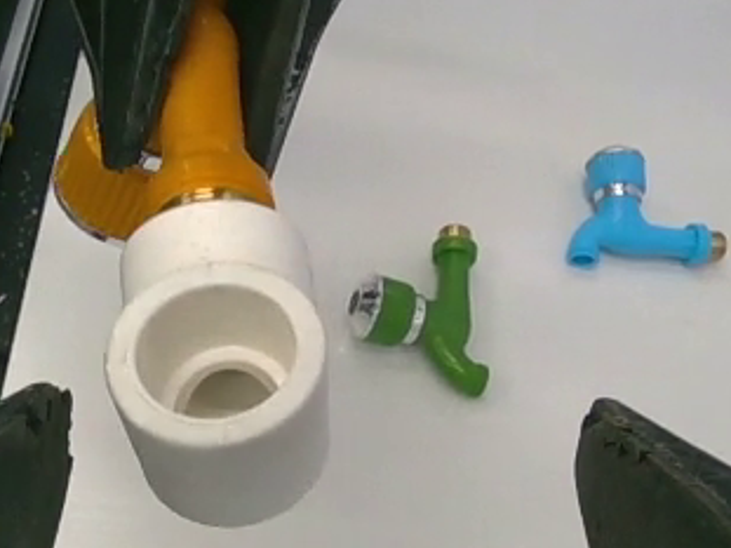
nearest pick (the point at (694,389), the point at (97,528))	the point at (97,528)
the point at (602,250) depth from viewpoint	600 mm
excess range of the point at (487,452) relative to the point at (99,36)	287 mm
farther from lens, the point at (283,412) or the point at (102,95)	the point at (102,95)
